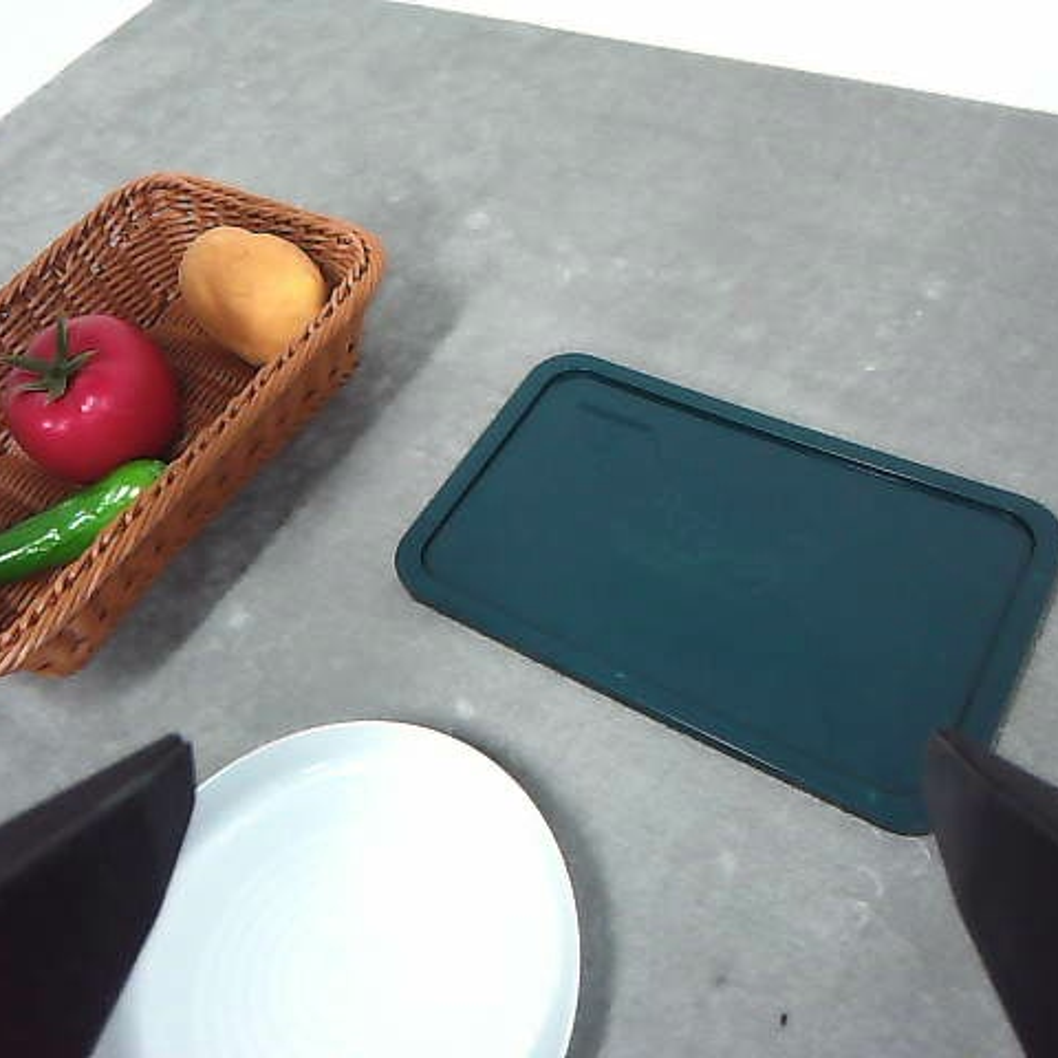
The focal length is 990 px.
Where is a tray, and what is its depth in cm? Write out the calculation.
Pixel: (728, 574)
Opposite edges: (481, 437), (1014, 691)
Apparent size = sqrt((1014 - 481)^2 + (691 - 437)^2) = 590 px
Physical size ≈ 27.0 cm
Depth = focal length * physical size / apparent size = 990 * 27.0 / 590 = 45.3 cm
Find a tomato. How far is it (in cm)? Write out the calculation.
Pixel: (91, 395)
Opposite edges: (62, 321), (117, 468)
Apparent size = sqrt((117 - 62)^2 + (468 - 321)^2) = 157 px
Physical size ≈ 7.6 cm
Depth = focal length * physical size / apparent size = 990 * 7.6 / 157 = 47.9 cm
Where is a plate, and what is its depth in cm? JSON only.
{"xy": [366, 904], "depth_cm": 38.1}
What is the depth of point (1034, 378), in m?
0.487
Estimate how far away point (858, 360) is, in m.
0.510
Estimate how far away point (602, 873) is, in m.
0.380
